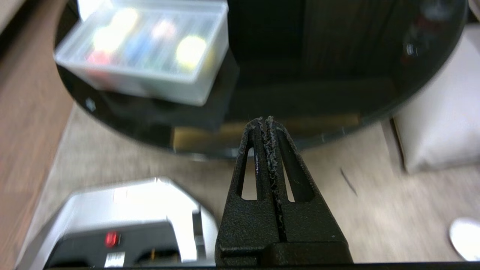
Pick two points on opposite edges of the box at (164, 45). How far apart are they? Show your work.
True size ≈ 28.3 cm
Endpoints: (71, 30), (224, 55)
Apparent size = √((224 − 71)² + (55 − 30)²) = 155 px
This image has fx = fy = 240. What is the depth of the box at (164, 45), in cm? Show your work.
Distance from the camera = focal length × true size / apparent size = 240 × 28.3 / 155 = 43.8 cm
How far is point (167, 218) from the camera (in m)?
0.528
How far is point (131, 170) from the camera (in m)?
0.879
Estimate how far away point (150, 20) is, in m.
0.443
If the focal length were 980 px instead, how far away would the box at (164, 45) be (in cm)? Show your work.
Distance from the camera = focal length × true size / apparent size = 980 × 28.3 / 155 = 178.9 cm
